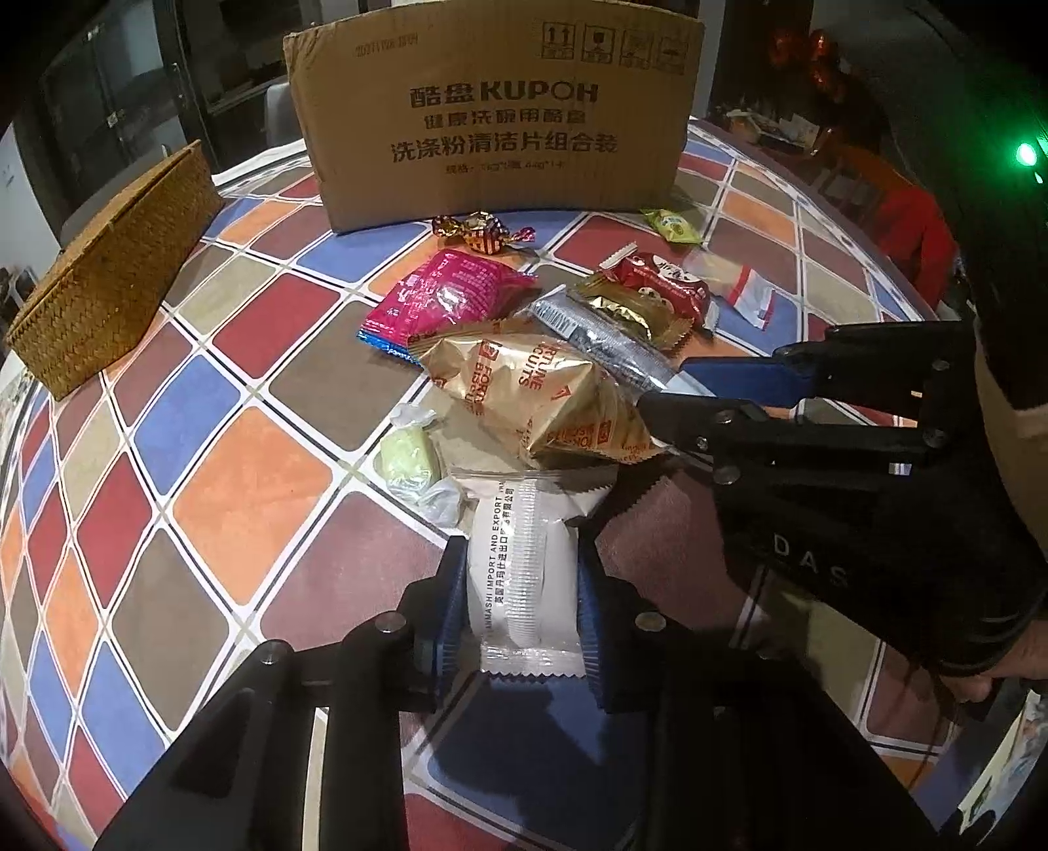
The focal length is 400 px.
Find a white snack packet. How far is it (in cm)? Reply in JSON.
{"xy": [522, 577], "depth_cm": 9.9}
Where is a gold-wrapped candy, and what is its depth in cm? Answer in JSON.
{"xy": [482, 232], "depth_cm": 19.7}
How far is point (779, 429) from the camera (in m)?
0.087
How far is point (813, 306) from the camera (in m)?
0.199
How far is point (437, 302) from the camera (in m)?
0.153
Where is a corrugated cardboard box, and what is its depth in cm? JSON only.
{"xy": [452, 105], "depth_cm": 16.0}
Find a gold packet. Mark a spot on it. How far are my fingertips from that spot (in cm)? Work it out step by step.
Where the fingertips would meet: at (518, 550), depth ≈ 13.1 cm
Gold packet: at (532, 391), depth ≈ 11.5 cm
Forward = object depth - fingertip depth = 11.5 - 13.1 = -1.6 cm
Right of the fingertips ≈ 0.4 cm
Down from the fingertips ≈ -5.0 cm
Distance = √(forward² + right² + down²) = √((-1.6)² + 0.4² + (-5.0)²) = 5.3 cm
